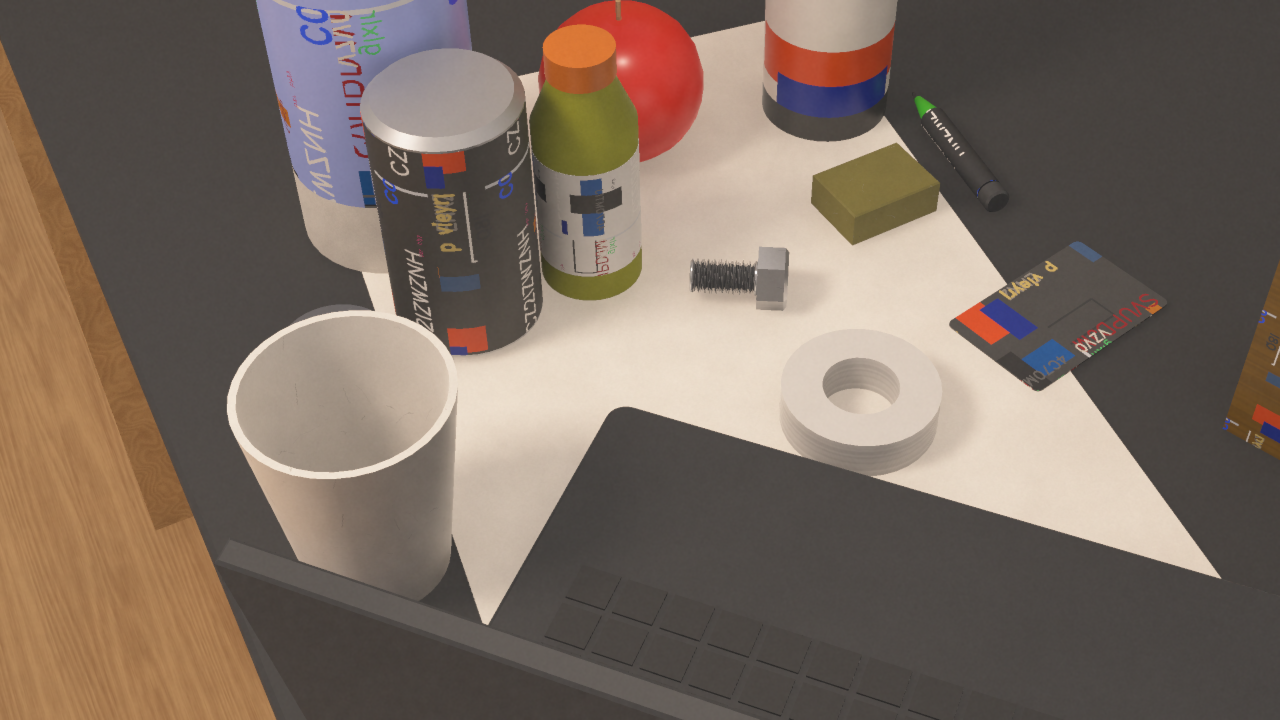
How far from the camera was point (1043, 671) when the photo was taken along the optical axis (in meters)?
0.613

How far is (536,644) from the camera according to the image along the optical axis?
40.4 centimetres

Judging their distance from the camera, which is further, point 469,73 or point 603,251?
point 603,251

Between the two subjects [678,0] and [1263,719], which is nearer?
[1263,719]

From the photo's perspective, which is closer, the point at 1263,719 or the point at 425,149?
the point at 1263,719

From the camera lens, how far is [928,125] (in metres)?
0.839

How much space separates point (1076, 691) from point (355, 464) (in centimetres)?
28.7

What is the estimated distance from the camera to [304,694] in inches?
19.05

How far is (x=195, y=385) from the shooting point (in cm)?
73.9

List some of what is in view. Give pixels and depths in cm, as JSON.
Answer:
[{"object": "cup", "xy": [349, 422], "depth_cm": 66.0}, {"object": "can", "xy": [455, 197], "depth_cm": 67.5}]

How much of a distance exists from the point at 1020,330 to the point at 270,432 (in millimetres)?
328

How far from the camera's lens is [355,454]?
671 mm

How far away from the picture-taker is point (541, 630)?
24.80 inches

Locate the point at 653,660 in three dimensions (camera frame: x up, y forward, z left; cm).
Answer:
(-10.9, 61.9, -0.5)

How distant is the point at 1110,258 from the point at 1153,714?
253mm

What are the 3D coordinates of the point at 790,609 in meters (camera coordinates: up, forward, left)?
(-0.093, 0.634, -0.056)

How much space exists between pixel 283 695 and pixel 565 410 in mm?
171

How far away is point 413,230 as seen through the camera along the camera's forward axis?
2.267ft
